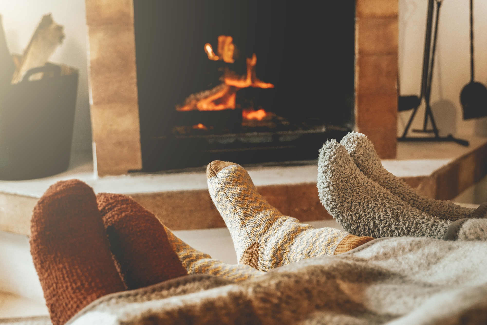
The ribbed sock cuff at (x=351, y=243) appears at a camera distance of 87.8 centimetres.
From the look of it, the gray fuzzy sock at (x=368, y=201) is 96.0 centimetres from the camera.
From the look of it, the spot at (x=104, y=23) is 151.4 centimetres from the camera.
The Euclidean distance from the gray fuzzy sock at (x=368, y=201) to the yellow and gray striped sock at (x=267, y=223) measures 19.8 centimetres.
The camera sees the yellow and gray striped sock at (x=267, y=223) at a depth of 107.1 centimetres.
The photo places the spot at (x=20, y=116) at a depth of 151.0 centimetres.
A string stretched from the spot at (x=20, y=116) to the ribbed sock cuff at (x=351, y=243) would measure 98.8 centimetres.
